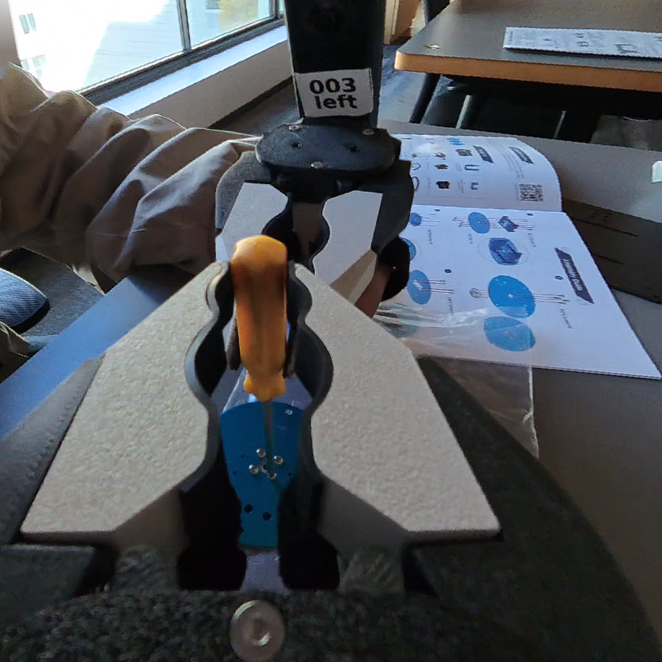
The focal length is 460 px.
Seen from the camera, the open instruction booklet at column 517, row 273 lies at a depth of 40.0 cm.
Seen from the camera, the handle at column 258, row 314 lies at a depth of 14.1 cm.
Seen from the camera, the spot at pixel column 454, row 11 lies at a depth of 136.0 cm.
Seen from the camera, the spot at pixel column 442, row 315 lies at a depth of 35.3 cm.
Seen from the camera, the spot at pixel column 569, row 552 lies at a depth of 6.7 cm.
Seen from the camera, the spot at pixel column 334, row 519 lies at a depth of 7.2 cm.
